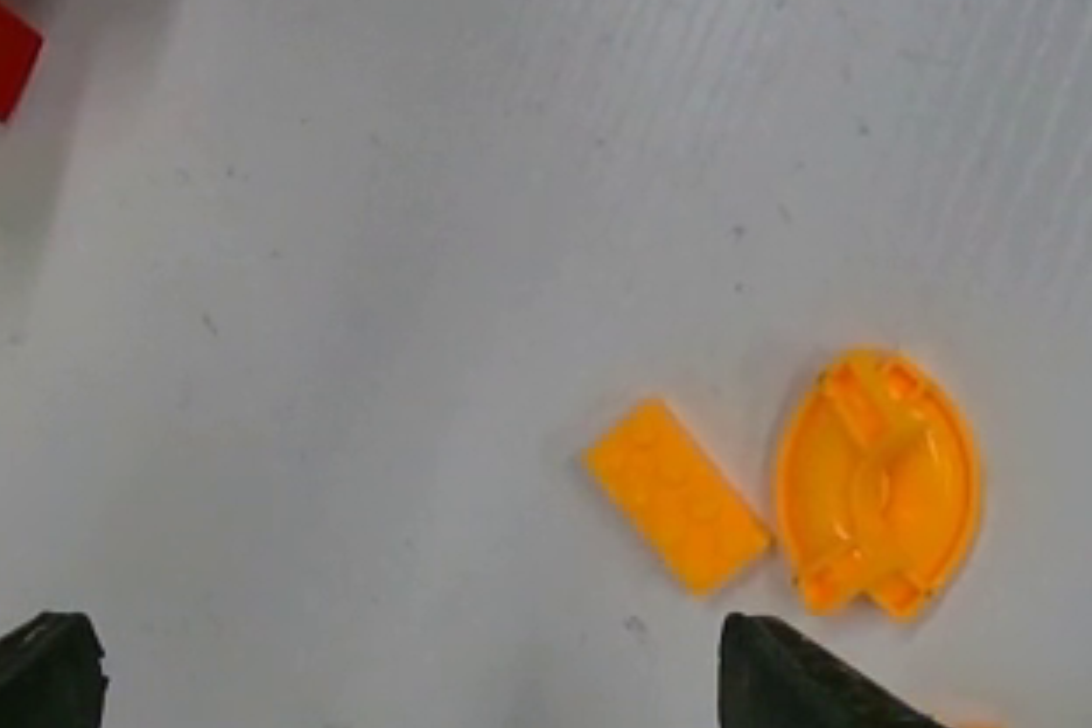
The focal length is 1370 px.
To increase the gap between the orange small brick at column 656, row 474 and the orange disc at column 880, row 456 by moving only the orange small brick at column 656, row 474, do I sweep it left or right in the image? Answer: left
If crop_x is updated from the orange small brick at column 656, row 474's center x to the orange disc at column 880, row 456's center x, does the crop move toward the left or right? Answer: right
